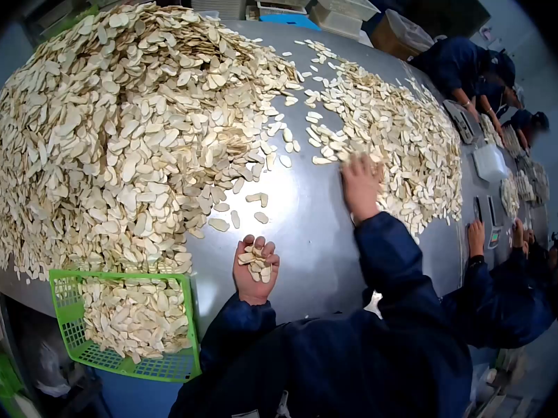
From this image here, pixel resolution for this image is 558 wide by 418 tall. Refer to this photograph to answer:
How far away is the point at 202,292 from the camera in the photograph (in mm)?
400

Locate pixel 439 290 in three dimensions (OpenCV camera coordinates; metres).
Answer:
(0.533, 0.258, 0.522)

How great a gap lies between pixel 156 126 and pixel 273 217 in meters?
0.30

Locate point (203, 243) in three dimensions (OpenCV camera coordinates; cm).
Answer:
(-15.6, 7.1, 42.1)

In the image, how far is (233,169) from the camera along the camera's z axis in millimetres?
457

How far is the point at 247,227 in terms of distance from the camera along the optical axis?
17.58 inches

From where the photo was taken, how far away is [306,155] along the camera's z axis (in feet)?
1.67

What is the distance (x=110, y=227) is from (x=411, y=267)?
598 mm

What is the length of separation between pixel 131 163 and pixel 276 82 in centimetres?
44.5

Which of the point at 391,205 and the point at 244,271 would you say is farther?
the point at 391,205

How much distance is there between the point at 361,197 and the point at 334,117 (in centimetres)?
26.0

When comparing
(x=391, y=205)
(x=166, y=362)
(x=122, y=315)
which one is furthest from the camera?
(x=391, y=205)

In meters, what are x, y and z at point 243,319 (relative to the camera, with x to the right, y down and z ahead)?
(-0.064, 0.197, 0.345)

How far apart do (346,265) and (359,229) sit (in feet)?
0.29

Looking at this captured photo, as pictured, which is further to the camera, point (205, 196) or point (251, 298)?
point (205, 196)

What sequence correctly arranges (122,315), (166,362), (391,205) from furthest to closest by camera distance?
(391,205)
(166,362)
(122,315)

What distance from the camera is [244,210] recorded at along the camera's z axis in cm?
45.3

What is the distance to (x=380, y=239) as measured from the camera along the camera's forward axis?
1.298 ft

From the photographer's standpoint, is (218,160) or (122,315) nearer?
(122,315)

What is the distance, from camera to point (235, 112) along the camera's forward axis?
1.547 ft

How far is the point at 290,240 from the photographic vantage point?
1.521 ft

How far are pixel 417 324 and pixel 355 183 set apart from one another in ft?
1.08

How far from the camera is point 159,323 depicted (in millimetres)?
315
